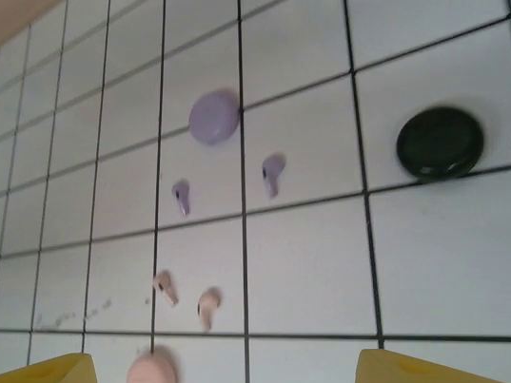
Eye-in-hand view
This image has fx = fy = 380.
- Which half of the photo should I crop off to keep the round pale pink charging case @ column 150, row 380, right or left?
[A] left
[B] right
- B
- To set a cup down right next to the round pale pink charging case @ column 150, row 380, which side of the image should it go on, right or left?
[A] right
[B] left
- B
